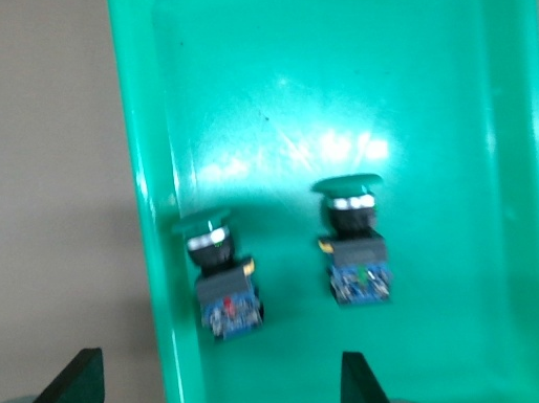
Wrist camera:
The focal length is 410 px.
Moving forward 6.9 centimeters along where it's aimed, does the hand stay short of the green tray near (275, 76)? Yes.
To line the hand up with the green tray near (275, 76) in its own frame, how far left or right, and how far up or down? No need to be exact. Right: 3 centimeters; up: 14 centimeters.
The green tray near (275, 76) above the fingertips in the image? Yes.
